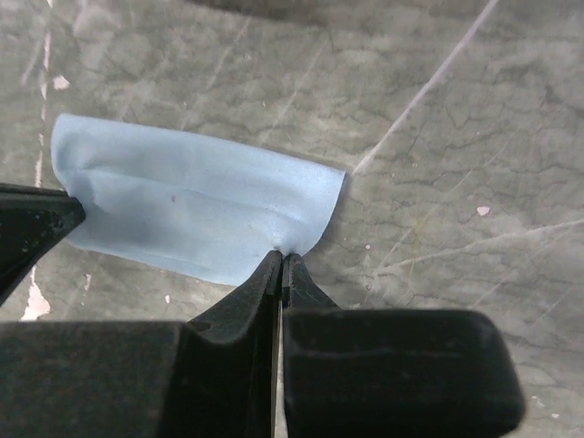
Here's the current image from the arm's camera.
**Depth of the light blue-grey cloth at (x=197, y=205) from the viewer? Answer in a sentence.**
Seen from the camera, the light blue-grey cloth at (x=197, y=205) lies at a depth of 0.16 metres.

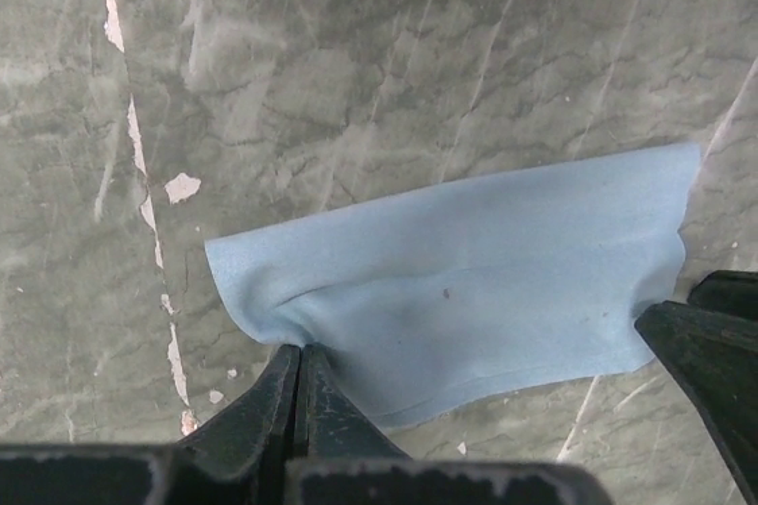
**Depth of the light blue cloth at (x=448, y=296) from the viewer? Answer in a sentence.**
Seen from the camera, the light blue cloth at (x=448, y=296) lies at a depth of 0.15 metres.

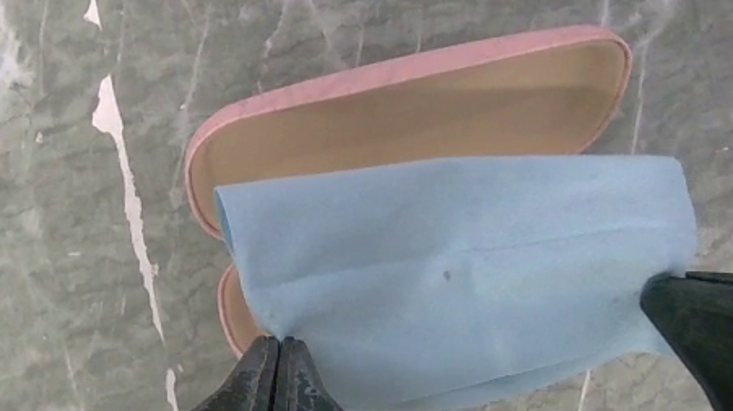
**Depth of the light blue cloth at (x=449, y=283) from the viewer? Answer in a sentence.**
Seen from the camera, the light blue cloth at (x=449, y=283) lies at a depth of 0.16 metres.

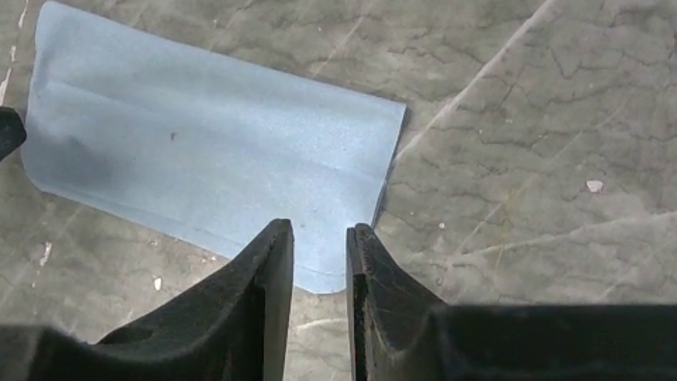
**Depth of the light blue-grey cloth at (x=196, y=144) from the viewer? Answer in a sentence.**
Seen from the camera, the light blue-grey cloth at (x=196, y=144) lies at a depth of 0.20 metres.

